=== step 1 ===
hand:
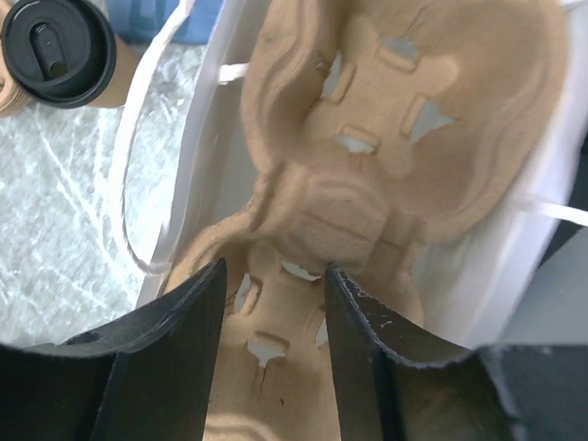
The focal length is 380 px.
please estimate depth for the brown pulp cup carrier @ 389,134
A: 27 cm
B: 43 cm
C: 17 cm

C

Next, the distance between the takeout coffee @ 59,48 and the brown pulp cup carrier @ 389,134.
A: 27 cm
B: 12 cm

A

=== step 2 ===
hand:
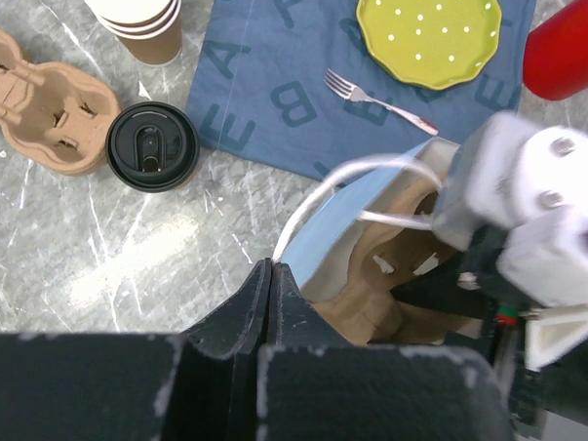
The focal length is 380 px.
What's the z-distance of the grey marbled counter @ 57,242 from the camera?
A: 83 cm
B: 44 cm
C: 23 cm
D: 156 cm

B

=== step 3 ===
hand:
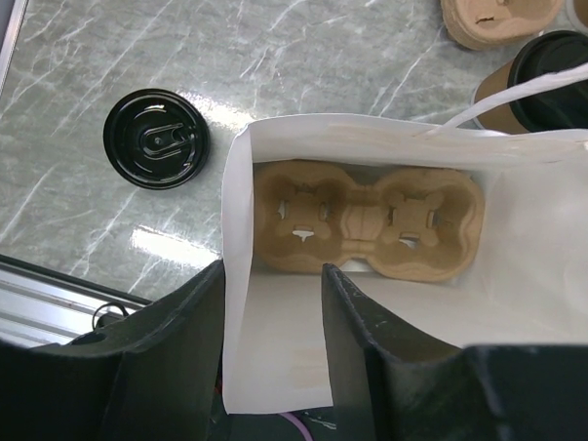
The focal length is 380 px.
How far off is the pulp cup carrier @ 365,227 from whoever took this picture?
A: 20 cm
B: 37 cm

B

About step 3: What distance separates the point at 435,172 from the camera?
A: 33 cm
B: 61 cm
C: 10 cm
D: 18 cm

A

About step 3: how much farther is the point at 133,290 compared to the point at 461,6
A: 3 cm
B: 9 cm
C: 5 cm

C

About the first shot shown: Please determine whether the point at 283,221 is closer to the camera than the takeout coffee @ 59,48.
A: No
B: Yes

B

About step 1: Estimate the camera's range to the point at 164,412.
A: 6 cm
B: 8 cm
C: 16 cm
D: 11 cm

B

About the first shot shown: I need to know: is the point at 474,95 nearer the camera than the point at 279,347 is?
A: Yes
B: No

A

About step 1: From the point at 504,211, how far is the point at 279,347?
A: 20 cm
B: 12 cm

B

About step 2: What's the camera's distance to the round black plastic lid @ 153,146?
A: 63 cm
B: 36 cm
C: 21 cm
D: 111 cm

B

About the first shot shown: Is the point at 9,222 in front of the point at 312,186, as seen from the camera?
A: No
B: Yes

A

